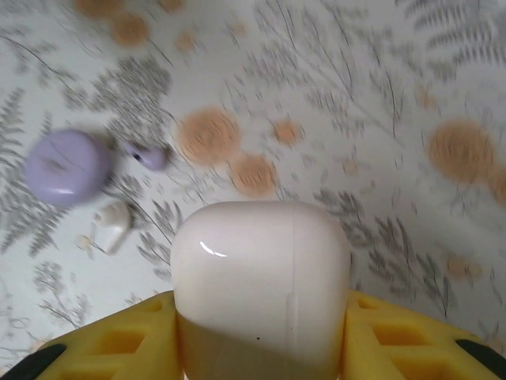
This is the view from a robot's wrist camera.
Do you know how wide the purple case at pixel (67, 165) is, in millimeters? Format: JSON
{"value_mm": 47}
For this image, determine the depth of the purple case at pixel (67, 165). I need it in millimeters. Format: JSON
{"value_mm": 183}
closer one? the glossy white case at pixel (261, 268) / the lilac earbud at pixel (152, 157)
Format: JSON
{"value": "glossy white case"}
